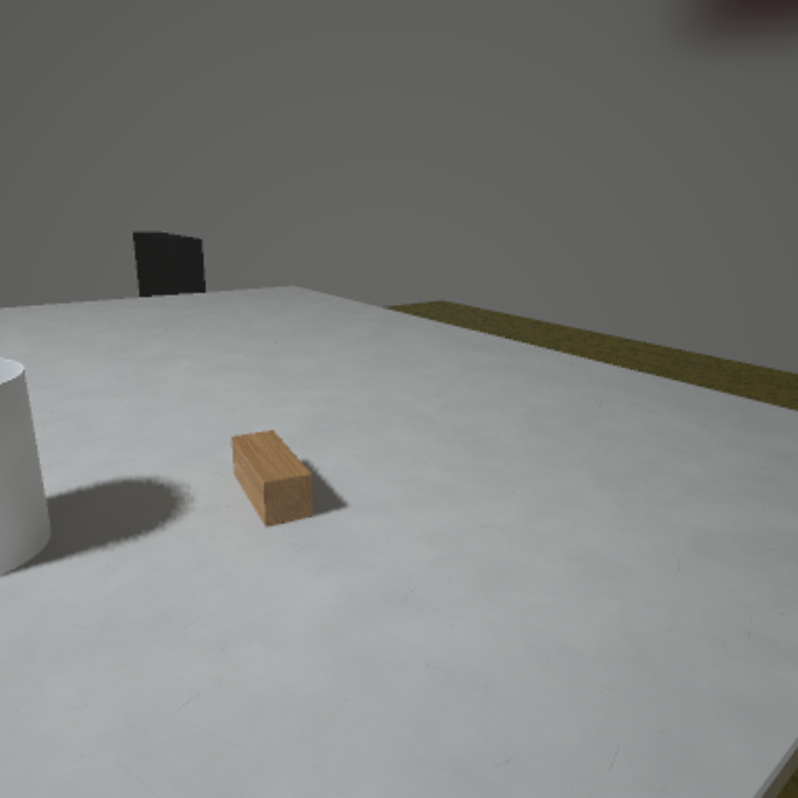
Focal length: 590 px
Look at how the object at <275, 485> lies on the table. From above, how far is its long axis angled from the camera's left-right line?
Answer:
~61°
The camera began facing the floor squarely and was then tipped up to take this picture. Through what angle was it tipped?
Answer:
~71°
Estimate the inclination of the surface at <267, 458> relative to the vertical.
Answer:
~90°
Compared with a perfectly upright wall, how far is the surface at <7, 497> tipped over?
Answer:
~1°
